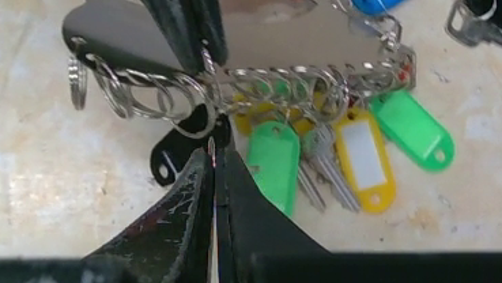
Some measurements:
Does nudging the glossy green tag seen at [406, 121] on its right side, as the camera sees it, move it closer or farther, relative to the black-tagged key seen at [491, 4]?
Farther.
From the camera's view, can you rule out the yellow tag seen at [363, 161] being to the right of the black-tagged key seen at [491, 4]?
Yes.
